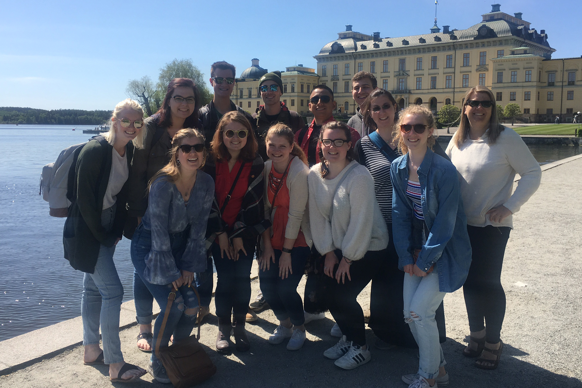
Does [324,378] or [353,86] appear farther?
[353,86]

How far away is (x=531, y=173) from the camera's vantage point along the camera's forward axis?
10.7 feet

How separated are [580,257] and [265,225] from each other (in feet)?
14.7

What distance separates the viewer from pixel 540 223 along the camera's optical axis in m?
7.67

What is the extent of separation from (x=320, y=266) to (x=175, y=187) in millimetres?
1246

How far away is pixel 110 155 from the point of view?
3109 millimetres

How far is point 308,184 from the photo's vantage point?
3.53 meters

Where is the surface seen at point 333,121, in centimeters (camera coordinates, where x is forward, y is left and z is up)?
(341, -32, 54)

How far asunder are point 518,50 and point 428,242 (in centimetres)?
7007

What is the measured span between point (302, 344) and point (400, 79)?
76.9m

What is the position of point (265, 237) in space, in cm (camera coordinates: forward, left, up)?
(368, 21, -35)

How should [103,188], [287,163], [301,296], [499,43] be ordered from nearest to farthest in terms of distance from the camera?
[103,188], [287,163], [301,296], [499,43]

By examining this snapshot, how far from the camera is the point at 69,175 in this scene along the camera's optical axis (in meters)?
3.10

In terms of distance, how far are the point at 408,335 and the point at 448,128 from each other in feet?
125

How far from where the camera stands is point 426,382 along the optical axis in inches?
114

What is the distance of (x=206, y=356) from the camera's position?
124 inches

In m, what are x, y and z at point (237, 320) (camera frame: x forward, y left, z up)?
(3.63, 0.43, -1.00)

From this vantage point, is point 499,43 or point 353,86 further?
point 499,43

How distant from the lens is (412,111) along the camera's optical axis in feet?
10.1

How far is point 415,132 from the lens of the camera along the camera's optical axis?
3.03 meters

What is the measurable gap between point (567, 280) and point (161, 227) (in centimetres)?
437

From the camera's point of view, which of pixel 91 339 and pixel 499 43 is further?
pixel 499 43

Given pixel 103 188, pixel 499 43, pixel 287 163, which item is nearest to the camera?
pixel 103 188
